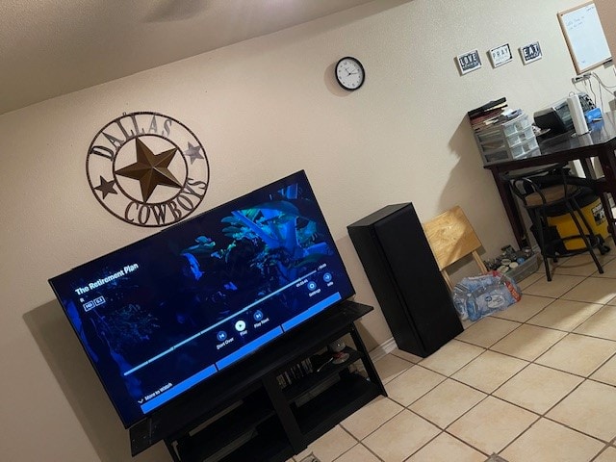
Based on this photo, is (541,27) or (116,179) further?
(541,27)

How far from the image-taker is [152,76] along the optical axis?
261cm

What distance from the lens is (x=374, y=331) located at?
10.3ft

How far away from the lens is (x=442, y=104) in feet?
11.4

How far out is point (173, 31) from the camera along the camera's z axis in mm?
2146

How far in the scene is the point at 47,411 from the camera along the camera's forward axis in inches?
94.6

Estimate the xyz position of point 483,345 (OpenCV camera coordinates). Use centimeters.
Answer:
(112, 73, 277)

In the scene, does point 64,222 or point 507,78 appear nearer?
point 64,222

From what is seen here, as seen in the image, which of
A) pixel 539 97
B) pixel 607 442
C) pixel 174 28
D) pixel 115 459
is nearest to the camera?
pixel 607 442

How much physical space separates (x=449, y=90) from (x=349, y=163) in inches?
43.6

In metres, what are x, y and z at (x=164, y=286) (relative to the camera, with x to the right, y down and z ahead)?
(-0.77, 0.30, 2.33)

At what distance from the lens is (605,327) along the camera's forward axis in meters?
2.43

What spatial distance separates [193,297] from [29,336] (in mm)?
919

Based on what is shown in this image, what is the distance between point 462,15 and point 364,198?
69.6 inches

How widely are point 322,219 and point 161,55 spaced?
132cm

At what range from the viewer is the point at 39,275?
94.6 inches

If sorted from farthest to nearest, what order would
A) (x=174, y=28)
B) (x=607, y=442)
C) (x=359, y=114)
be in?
1. (x=359, y=114)
2. (x=174, y=28)
3. (x=607, y=442)

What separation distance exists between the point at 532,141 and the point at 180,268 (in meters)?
2.82

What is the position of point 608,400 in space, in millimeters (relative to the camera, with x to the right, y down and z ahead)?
(1343, 758, 1935)

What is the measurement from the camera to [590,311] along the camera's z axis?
264 centimetres

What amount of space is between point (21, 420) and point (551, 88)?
4.68 metres

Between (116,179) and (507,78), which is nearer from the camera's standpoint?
(116,179)

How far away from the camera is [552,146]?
329 centimetres
